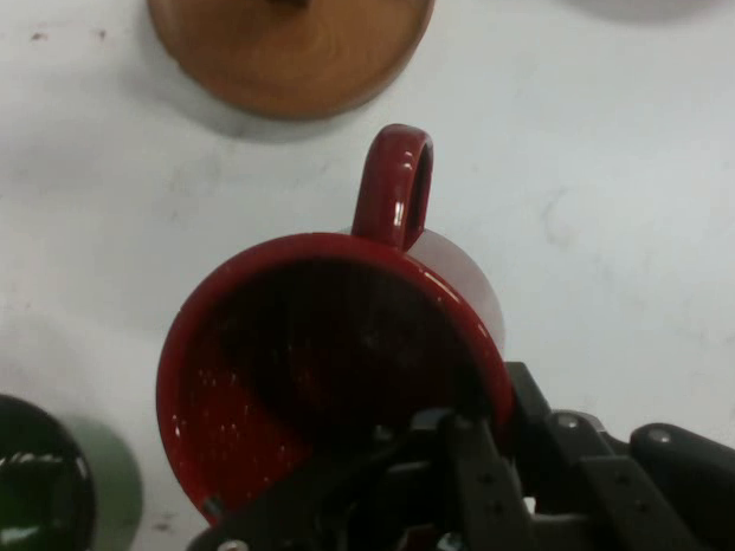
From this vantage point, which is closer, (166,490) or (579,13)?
(166,490)

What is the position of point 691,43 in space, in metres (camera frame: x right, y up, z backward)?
(0.173, 0.124, -0.384)

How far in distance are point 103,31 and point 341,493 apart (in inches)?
13.47

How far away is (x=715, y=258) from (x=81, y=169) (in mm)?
324

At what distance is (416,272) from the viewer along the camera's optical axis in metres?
0.150

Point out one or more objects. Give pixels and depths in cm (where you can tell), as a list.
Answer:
- red mug (329,367)
- mug tree (291,50): 37.9 cm
- dark green cup (51,481): 32.4 cm

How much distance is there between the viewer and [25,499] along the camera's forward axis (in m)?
0.324

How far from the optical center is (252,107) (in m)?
0.373

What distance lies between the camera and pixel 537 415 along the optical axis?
147 millimetres

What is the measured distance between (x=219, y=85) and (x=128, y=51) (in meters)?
0.055

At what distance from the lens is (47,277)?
360 millimetres

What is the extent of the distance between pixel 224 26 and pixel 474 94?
0.449ft

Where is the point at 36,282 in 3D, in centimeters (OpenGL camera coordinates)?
(-16.5, -0.3, -36.0)

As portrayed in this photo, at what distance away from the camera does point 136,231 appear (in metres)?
0.365

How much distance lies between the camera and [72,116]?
0.377 meters

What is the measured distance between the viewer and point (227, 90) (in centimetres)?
37.4
